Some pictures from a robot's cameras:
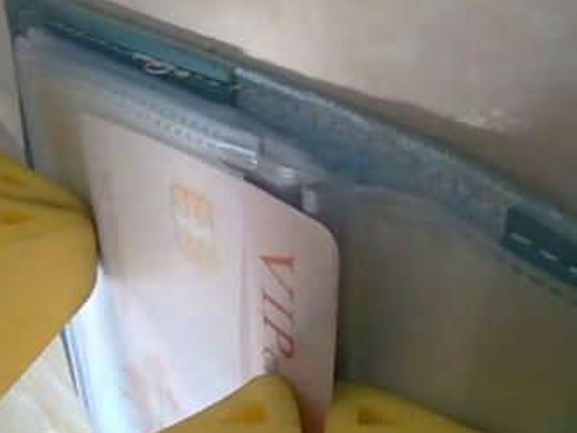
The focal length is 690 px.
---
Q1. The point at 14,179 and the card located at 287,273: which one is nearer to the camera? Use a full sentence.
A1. Between the point at 14,179 and the card located at 287,273, the one closer to the camera is the card located at 287,273.

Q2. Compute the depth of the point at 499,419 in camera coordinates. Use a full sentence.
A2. Relative to the camera, the point at 499,419 sits at a depth of 8.0 cm.

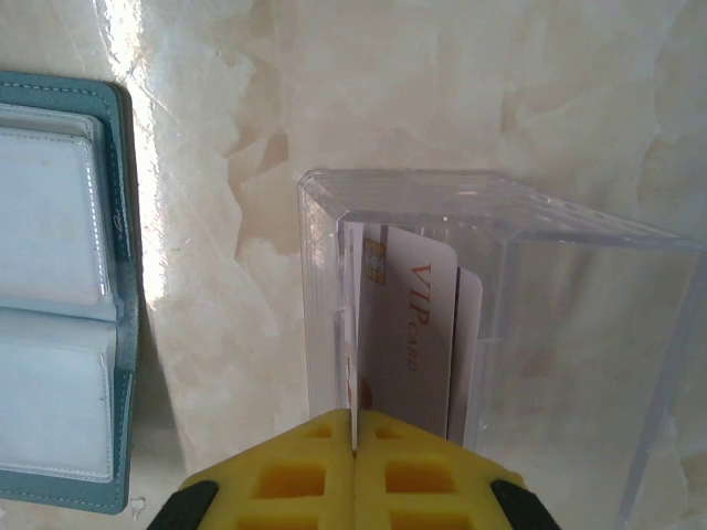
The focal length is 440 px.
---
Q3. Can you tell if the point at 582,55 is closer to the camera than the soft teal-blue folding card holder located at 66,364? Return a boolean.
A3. true

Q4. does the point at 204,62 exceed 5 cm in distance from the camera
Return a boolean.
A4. true

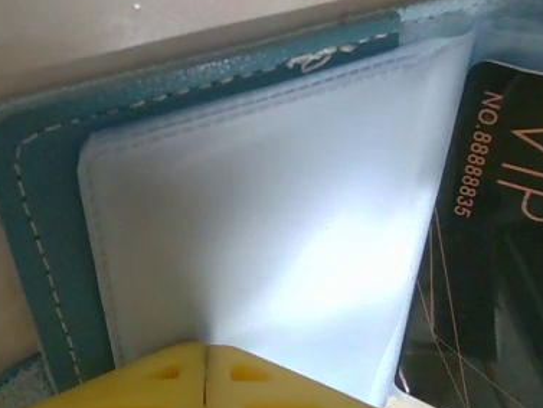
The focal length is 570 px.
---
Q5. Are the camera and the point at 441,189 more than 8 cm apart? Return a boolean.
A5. true

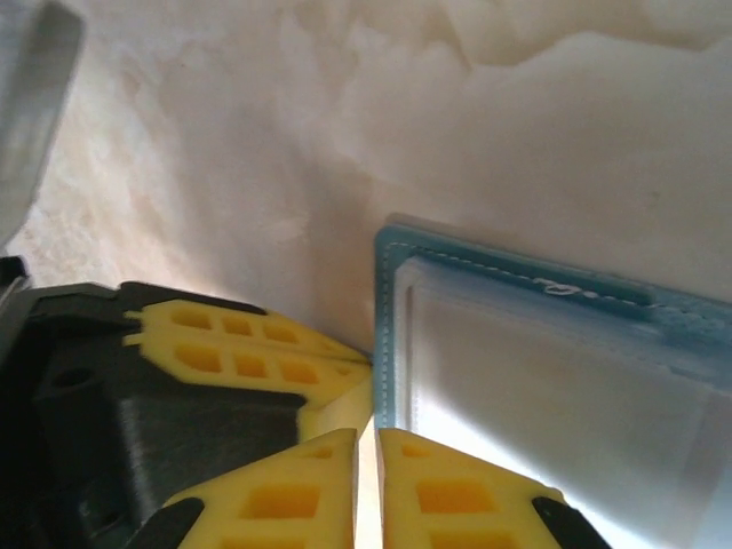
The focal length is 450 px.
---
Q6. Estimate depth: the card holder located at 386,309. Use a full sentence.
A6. From the lens, the card holder located at 386,309 is about 11.1 cm away.

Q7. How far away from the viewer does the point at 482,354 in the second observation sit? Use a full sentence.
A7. The distance between the camera and the point at 482,354 in the second observation comes out to 15.5 cm.

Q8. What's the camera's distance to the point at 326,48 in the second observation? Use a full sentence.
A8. The range from the camera to the point at 326,48 in the second observation is 12.3 cm.

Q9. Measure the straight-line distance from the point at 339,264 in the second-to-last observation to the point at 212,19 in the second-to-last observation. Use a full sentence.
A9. The distance from the point at 339,264 in the second-to-last observation to the point at 212,19 in the second-to-last observation is 5.1 cm.

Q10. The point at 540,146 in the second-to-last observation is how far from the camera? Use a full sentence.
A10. The depth of the point at 540,146 in the second-to-last observation is 9.4 cm.

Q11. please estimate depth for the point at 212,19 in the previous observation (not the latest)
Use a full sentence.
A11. The estimated depth of the point at 212,19 in the previous observation (not the latest) from the camera is 6.7 cm.

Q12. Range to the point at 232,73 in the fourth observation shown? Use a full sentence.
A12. The distance between the camera and the point at 232,73 in the fourth observation shown comes out to 12.3 cm.

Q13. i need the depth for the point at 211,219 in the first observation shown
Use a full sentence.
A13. In camera coordinates, the point at 211,219 in the first observation shown has a depth of 9.7 cm.

